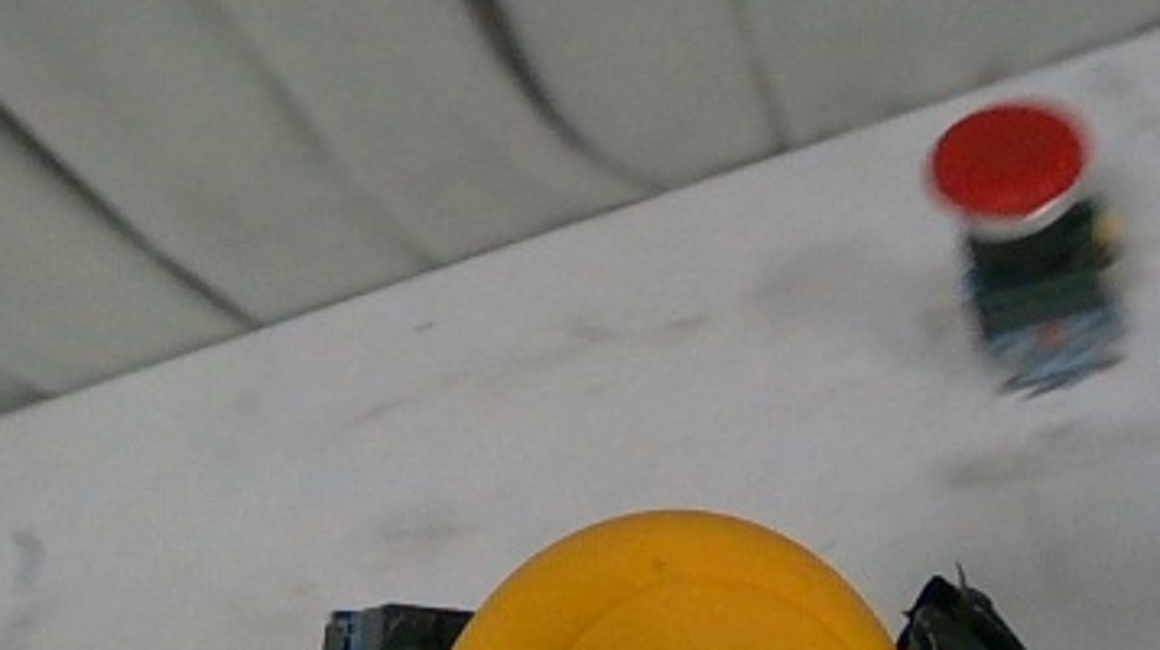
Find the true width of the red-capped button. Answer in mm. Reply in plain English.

36 mm, roughly.

